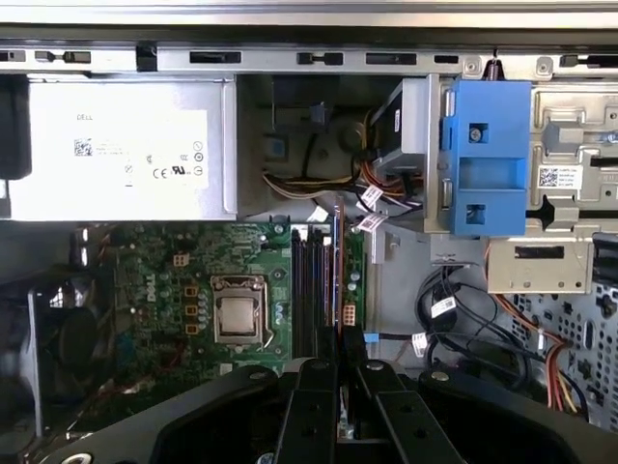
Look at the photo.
Input: Report the depth value at the spot at (16, 347).
A: 8.5 centimetres
B: 22.6 centimetres
C: 13.9 centimetres
Output: B
Input: Could you estimate how far the processor seen at (236, 319) is from the camera?
A: 36.2 centimetres
B: 21.9 centimetres
Output: A
Input: farther from camera: the spot at (280, 290) than the spot at (24, 198)?
A: Yes
B: No
Output: A
Input: How far away from the viewer does the spot at (229, 226) sit?
A: 36.0 centimetres
B: 67.6 centimetres
Output: A
